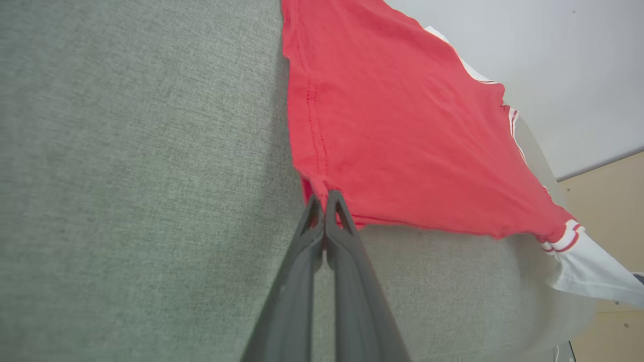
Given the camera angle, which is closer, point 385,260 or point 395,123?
point 385,260

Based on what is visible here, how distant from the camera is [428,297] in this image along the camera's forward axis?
19.3 cm

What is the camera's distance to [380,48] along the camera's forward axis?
0.777ft

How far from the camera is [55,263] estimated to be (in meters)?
0.092

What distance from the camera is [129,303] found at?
0.332 feet

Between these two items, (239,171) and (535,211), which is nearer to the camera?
(239,171)

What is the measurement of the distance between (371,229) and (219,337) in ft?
0.377

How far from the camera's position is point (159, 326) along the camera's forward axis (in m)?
0.105

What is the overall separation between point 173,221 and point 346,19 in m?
0.225

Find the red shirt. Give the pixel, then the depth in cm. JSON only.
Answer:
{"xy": [402, 126], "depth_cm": 21.4}

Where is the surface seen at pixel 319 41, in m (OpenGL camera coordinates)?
(-0.003, 0.121, -0.195)

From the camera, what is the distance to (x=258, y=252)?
0.438ft

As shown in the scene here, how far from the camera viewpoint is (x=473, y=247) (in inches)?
9.36

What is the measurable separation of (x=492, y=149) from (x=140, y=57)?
337 mm

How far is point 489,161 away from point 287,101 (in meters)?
0.229

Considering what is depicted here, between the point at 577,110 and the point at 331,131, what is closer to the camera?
the point at 331,131

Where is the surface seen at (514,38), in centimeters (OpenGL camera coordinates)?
(48.0, 38.6, -59.0)

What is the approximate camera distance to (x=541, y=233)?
10.16 inches
